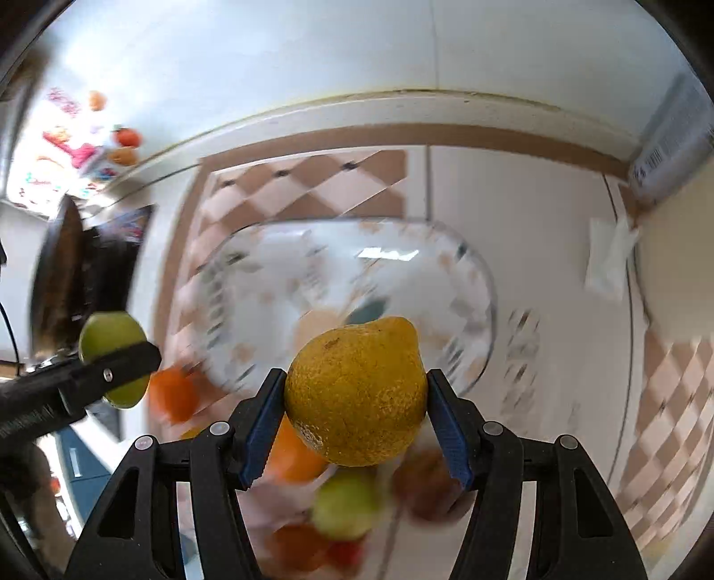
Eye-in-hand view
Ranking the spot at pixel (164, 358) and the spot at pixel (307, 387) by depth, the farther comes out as the spot at pixel (164, 358).
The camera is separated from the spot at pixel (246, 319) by 0.255m.
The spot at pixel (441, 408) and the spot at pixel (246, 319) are 0.217m apart.
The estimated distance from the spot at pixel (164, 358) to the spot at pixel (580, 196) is 0.525m.
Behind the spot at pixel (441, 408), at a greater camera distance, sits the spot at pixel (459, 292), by 0.120m.
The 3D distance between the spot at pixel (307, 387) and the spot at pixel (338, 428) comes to 0.019m.
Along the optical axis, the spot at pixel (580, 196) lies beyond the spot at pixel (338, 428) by 0.115m.
